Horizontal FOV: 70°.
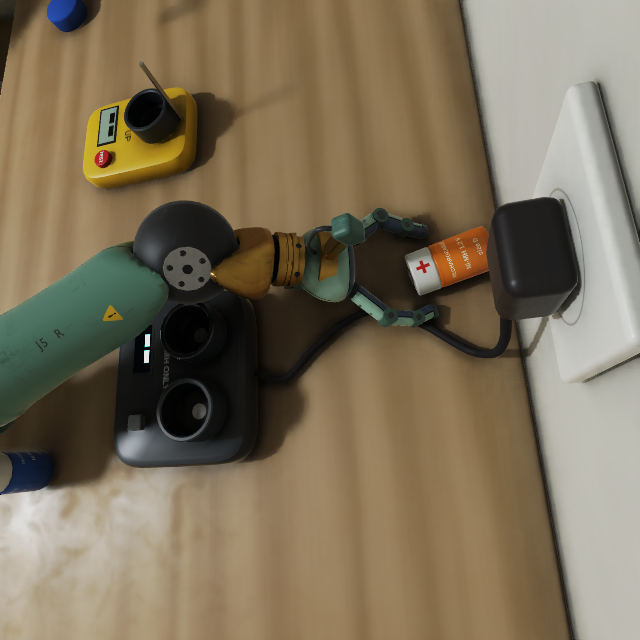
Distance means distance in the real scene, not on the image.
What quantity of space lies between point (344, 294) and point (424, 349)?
7.7 centimetres

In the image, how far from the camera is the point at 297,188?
1.347ft

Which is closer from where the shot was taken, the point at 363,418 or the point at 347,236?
the point at 347,236

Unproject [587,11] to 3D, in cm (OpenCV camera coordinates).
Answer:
(8.3, -9.6, 14.3)

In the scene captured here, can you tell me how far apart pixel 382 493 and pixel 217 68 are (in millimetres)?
438

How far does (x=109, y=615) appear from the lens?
35.8 cm

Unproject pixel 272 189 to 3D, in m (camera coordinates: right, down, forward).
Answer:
(-0.043, -0.119, 0.418)

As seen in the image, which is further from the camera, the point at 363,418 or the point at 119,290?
the point at 363,418

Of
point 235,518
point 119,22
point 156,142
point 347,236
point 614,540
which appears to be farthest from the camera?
point 119,22

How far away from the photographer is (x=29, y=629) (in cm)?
37.3

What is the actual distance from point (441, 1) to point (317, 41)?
11.9 centimetres

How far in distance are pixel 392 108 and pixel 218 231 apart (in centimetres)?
22.0

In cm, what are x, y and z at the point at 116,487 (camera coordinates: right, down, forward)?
(-17.1, 14.0, 38.4)

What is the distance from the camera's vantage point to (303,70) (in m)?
0.443

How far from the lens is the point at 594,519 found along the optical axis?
0.671ft

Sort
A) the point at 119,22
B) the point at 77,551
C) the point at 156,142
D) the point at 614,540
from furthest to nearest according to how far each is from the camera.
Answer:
the point at 119,22
the point at 156,142
the point at 77,551
the point at 614,540

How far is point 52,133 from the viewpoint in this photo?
0.518 meters

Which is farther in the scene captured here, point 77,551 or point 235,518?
point 77,551

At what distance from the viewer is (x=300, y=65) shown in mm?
445

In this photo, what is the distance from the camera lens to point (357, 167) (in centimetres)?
39.9

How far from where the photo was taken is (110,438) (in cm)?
39.8

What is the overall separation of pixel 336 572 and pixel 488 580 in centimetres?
10.1

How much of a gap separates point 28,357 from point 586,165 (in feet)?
0.989
